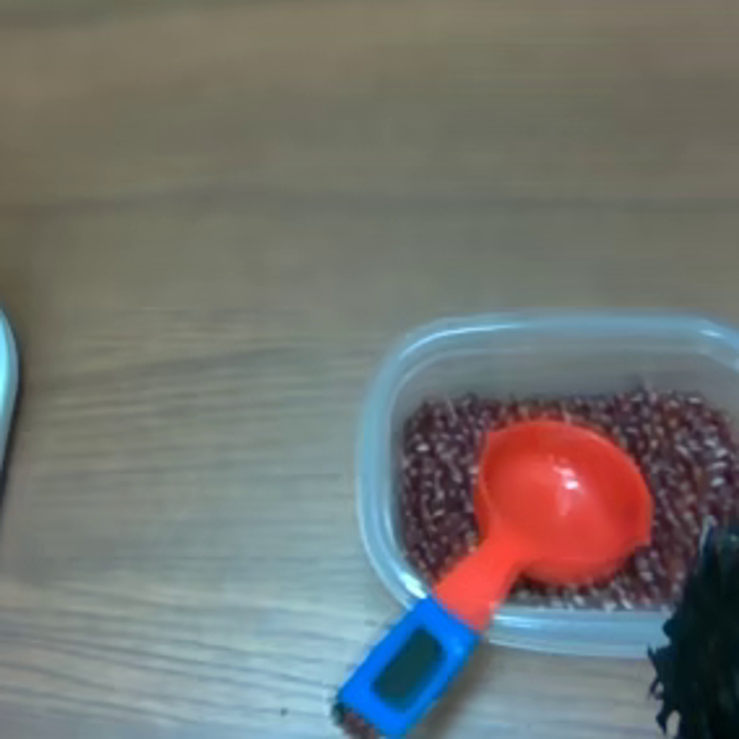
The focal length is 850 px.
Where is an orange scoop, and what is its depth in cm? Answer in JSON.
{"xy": [560, 485], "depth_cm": 34.1}
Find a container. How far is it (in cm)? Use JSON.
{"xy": [521, 352], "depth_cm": 34.0}
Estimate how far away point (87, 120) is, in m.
0.53
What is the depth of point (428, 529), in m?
0.34
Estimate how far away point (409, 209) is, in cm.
45.7
